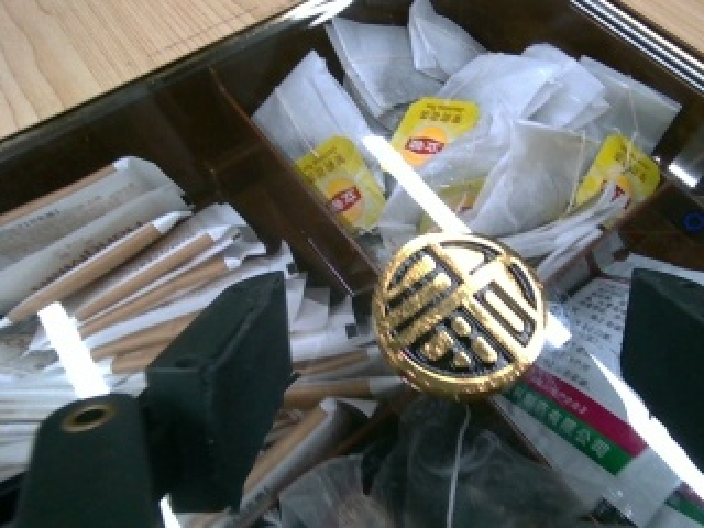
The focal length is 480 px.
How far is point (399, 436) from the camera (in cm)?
11.1
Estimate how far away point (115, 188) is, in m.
0.144
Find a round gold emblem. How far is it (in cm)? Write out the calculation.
Position in the image: (456, 315)
Endpoints: (372, 315), (546, 315)
Apparent size = 546 - 372 = 174 px
Actual size: about 3.2 cm
Distance from the camera = focal length * actual size / apparent size = 480 * 3.2 / 174 = 8.8 cm
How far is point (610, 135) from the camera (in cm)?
17.2
